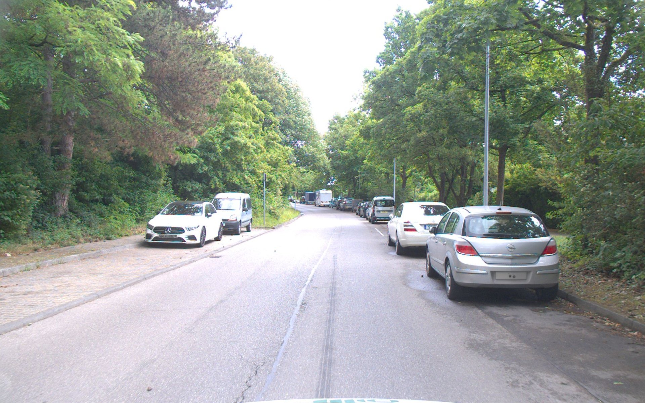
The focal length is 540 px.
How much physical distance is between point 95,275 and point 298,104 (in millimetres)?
56771

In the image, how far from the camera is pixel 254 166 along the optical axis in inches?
1307

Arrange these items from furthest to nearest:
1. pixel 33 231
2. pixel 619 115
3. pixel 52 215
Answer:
pixel 52 215 > pixel 33 231 > pixel 619 115

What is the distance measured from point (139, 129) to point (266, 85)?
134ft

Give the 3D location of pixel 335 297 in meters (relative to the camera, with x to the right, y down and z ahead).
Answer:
(0.12, 1.51, 8.67)

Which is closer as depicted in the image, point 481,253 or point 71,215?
point 481,253

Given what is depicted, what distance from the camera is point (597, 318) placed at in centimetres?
712

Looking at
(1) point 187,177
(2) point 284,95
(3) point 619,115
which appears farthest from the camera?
(2) point 284,95

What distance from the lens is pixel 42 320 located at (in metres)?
6.84

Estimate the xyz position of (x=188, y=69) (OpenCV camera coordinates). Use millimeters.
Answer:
(-3954, -3483, 15389)

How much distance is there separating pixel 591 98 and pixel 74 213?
16575mm

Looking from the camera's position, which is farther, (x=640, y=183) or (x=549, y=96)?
(x=549, y=96)

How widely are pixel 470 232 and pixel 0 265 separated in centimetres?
910

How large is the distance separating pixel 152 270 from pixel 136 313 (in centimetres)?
432

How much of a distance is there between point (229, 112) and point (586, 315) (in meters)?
27.1

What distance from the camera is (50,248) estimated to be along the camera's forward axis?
14.4 m

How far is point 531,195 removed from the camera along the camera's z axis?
3228 centimetres

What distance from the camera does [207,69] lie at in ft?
51.1

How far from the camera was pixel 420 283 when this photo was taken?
33.9ft

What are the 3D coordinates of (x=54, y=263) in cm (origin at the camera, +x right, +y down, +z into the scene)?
(-612, 138, 1212)

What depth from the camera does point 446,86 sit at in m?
24.6

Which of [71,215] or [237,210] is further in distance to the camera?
[237,210]

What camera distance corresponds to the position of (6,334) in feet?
20.1
